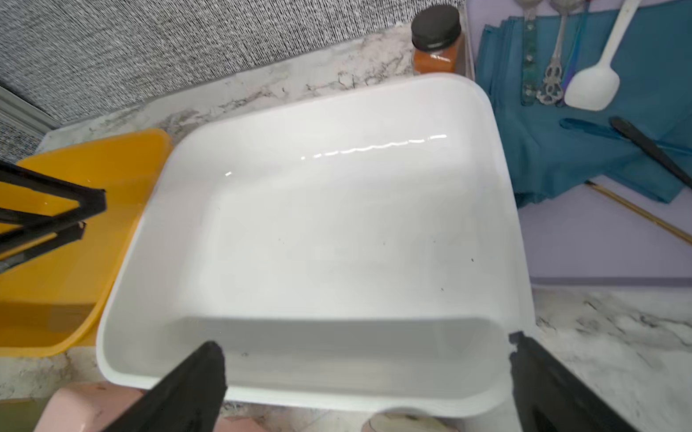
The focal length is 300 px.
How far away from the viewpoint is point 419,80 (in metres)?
0.268

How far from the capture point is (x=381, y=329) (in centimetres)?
26.6

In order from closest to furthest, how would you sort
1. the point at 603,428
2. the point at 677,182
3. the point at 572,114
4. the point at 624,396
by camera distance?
the point at 603,428 → the point at 624,396 → the point at 677,182 → the point at 572,114

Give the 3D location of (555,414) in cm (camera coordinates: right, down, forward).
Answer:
(5.4, 4.7, 7.6)

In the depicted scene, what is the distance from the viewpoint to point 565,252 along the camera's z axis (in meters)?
0.234

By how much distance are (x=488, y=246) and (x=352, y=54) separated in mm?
337

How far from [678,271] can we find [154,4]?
2.377 ft

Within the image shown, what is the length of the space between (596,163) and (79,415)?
1.493 ft

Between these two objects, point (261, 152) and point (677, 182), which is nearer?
point (677, 182)

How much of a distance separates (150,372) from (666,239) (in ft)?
1.381

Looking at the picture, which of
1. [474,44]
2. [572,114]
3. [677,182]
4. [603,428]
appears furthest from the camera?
[474,44]

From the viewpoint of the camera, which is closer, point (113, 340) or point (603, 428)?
point (603, 428)

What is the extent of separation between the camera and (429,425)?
17.5cm

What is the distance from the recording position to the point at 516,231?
18.8 cm

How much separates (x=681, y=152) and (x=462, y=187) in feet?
0.569

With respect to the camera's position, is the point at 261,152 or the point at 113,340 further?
the point at 261,152

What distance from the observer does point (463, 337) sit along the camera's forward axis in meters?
0.240

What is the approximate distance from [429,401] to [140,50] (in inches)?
27.49

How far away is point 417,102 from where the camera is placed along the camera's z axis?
11.22 inches

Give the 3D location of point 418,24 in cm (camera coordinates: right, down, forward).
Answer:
(6.6, -16.1, 25.2)

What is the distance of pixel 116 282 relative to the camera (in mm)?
306

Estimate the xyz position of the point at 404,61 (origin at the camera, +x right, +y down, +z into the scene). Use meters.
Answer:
(0.082, -0.202, 0.394)

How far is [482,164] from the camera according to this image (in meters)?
0.240
